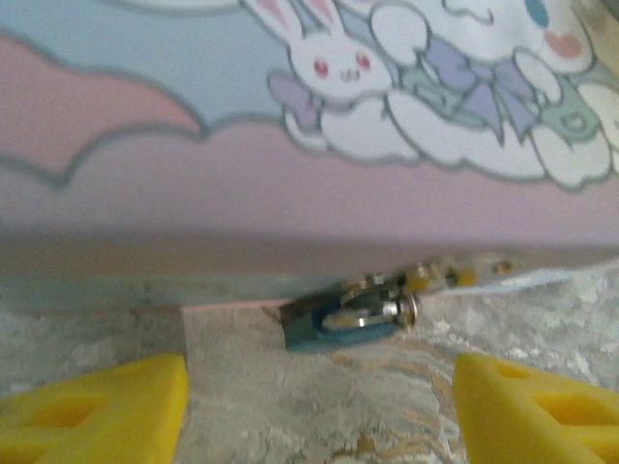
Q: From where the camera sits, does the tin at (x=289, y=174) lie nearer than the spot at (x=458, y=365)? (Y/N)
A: Y.
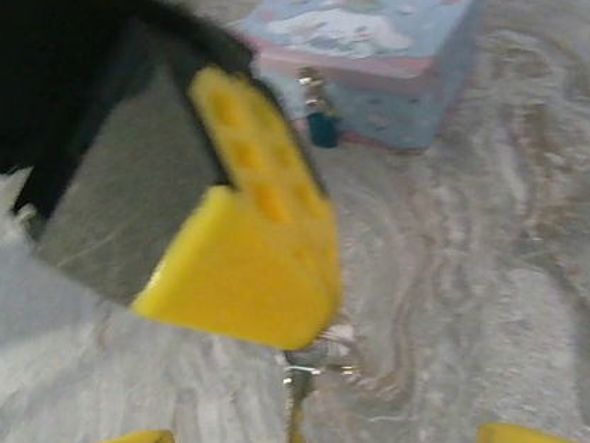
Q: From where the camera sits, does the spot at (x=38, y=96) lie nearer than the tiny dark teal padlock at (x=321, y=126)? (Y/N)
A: Y.
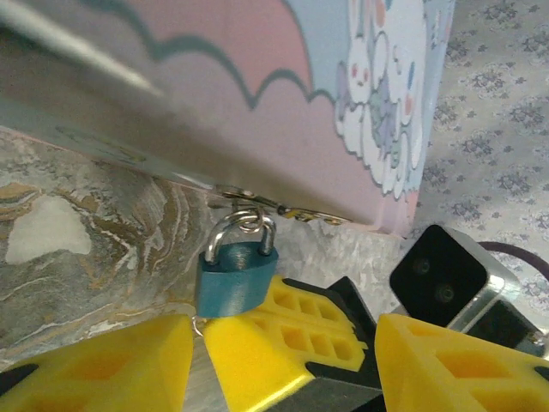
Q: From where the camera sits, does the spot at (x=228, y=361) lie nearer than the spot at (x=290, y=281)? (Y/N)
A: Y.
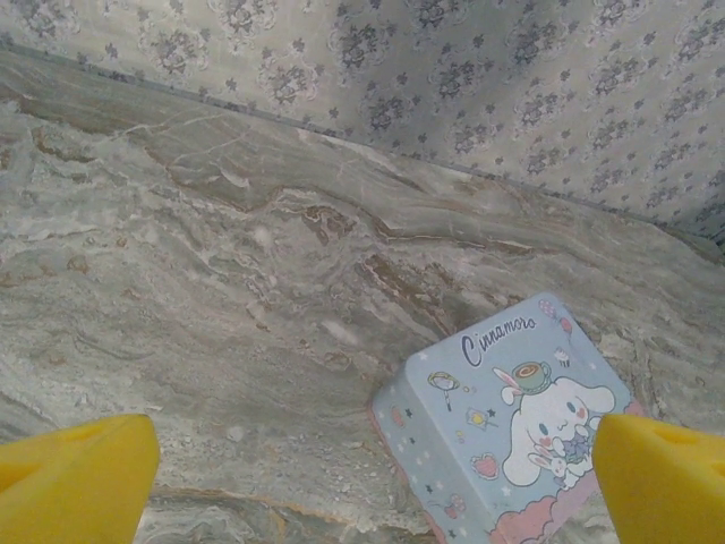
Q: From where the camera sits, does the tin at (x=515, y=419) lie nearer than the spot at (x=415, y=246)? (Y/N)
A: Y.
